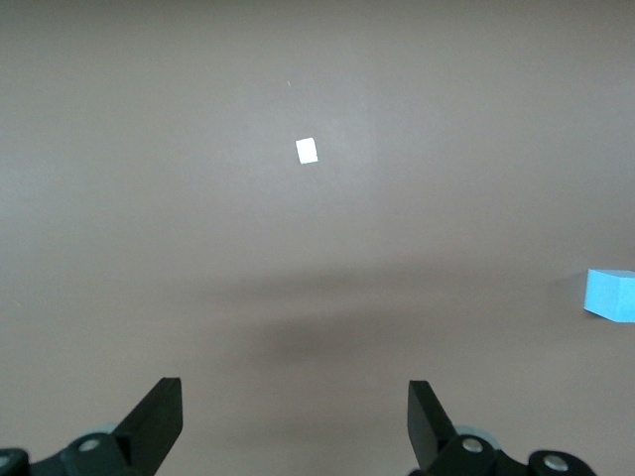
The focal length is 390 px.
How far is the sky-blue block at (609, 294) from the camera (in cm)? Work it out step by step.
Real size ~ 6.5 cm
Endpoints: (609, 270), (609, 318)
Apparent size = 318 - 270 = 48 px
Depth = focal length * real size / apparent size = 390 * 6.5 / 48 = 52.8 cm
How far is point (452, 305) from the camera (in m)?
0.550
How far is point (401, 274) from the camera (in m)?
0.545
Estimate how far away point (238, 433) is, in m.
0.578
